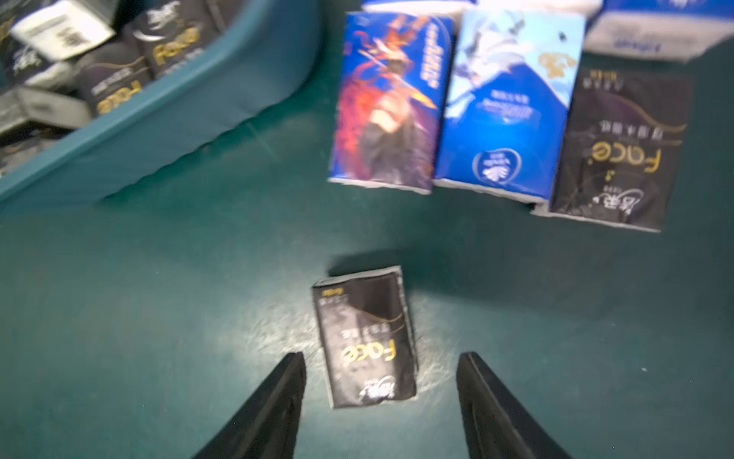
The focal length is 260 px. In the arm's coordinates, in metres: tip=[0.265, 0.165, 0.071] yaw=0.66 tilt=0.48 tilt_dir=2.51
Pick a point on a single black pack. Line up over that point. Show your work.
Single black pack: pixel (367, 337)
Where the gripper would land: (381, 331)
Offset right in the picture: about -0.007 m
Offset up in the picture: about -0.004 m
Picture right, in the arm's axes = (cos(yaw), sin(yaw)) = (cos(0.66), sin(0.66)) = (0.790, 0.613)
Picture up, in the arm's axes = (-sin(yaw), cos(yaw)) = (-0.613, 0.790)
Move = offset right * picture right + offset up * picture up = -0.007 * (0.790, 0.613) + (-0.004) * (-0.613, 0.790) = (-0.003, -0.007) m
Goal = tip + move = (0.265, 0.165) + (-0.003, -0.007) = (0.262, 0.158) m
Distance to move = sqrt((-0.003)^2 + (-0.007)^2) = 0.008 m
Lined up already (within 0.02 m)? 0.008 < 0.02, so yes
